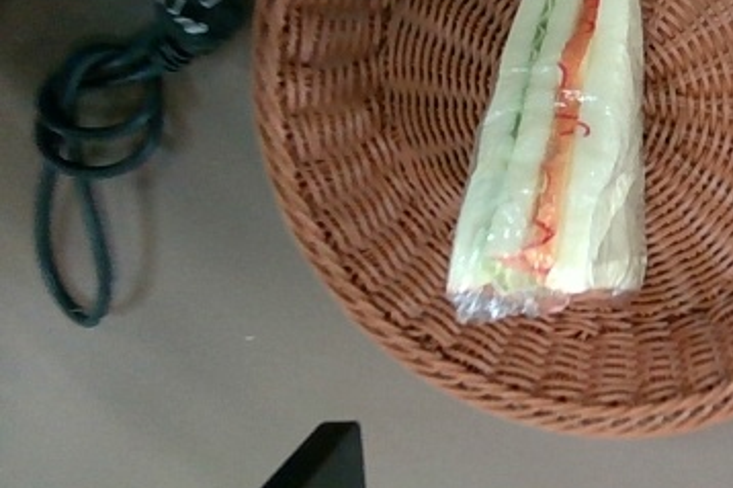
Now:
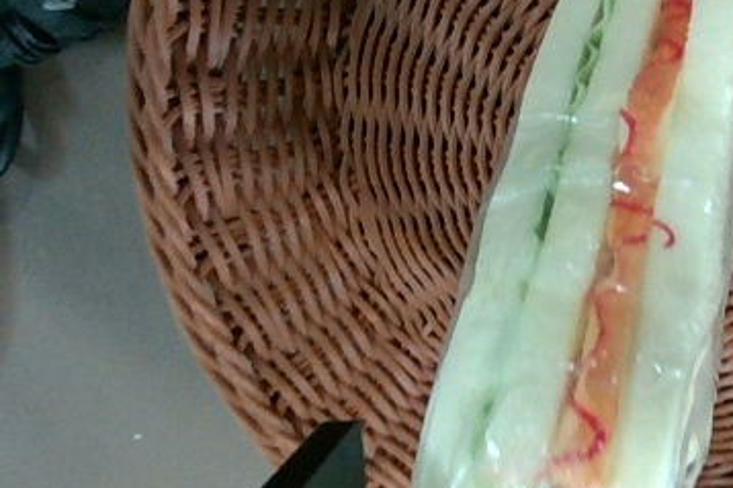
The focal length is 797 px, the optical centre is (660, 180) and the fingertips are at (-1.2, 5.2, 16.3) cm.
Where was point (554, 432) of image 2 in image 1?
[524, 233]
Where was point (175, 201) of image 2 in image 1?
[285, 149]
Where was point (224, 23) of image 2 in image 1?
[309, 32]
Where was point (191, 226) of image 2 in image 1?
[295, 165]
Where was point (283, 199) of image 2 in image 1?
[351, 148]
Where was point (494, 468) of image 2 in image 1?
[492, 251]
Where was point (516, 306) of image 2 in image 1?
[501, 170]
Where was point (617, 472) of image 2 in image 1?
[560, 251]
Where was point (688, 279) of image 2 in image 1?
[598, 150]
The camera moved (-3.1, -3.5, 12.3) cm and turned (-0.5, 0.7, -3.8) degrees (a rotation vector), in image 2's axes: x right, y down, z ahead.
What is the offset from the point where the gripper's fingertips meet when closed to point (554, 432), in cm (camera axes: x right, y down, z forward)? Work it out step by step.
In image 1: (524, 233)
Lens distortion: small
Without the rotation = (524, 233) rotated by (0.5, -0.7, 3.8) degrees = (511, 217)
Parallax in y = 217 − 432 = -215 px
Pixels from centre = 217 − 180 = 37 px
Depth = (focal length × move down − pixels from centre × move ahead) ÷ parallax = (797 × (-3.5) − 37 × 12.3) ÷ (-215) = (-2789.5 − 455.1) ÷ (-215) = -3244.6 ÷ (-215) = 15.1 cm
Right of the camera = (x − centre x) × depth ÷ focal length = (554 − 660) × 15.1 ÷ 797 = -2.0 cm
Down from the camera = (y − centre y) × depth ÷ focal length = (432 − 180) × 15.1 ÷ 797 = 4.8 cm
From the fingertips = (right, down, depth) − fingertips = (-2.0, 4.8, 15.1) − (-1.2, 5.2, 16.3) = (-0.8, -0.4, -1.2) cm
Between the fingers? yes
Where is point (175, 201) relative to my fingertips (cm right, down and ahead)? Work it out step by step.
In image 1: (285, 149)
Lens distortion: small
Without the rotation = (285, 149) rotated by (0.5, -0.7, 3.8) degrees = (276, 117)
Parallax in x = 276 − 175 = 101 px
Pixels from centre = 276 − 660 = -384 px
Depth = (focal length × move right − pixels from centre × move ahead) ÷ parallax = (797 × (-3.1) − (-384) × 12.3) ÷ 101 = (-2470.7 − (-4723.2)) ÷ 101 = 2252.5 ÷ 101 = 22.3 cm
Right of the camera = (x − centre x) × depth ÷ focal length = (175 − 660) × 22.3 ÷ 797 = -13.6 cm
Down from the camera = (y − centre y) × depth ÷ focal length = (201 − 180) × 22.3 ÷ 797 = 0.6 cm
From the fingertips = (right, down, depth) − fingertips = (-13.6, 0.6, 22.3) − (-1.2, 5.2, 16.3) = (-12.4, -4.6, 6.0) cm
Between the fingers? no
